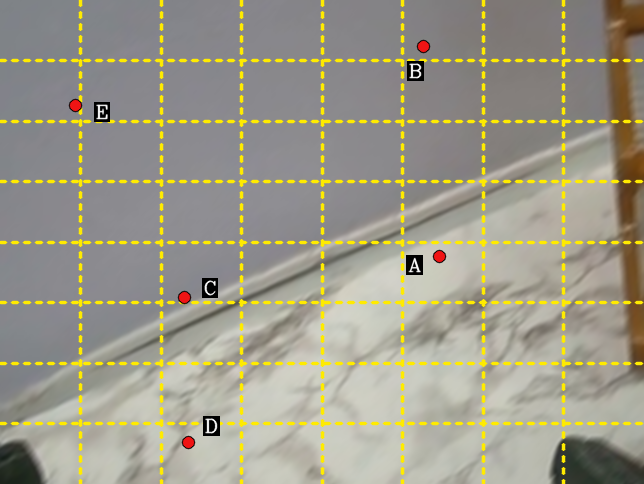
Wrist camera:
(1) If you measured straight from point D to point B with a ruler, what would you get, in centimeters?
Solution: 34.3cm.
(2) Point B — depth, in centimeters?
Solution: 65.3cm.
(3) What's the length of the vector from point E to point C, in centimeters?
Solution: 21.0cm.
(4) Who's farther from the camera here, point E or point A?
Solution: Point A.
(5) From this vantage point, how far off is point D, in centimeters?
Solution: 67.8cm.
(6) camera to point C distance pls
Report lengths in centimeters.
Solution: 76.1cm.
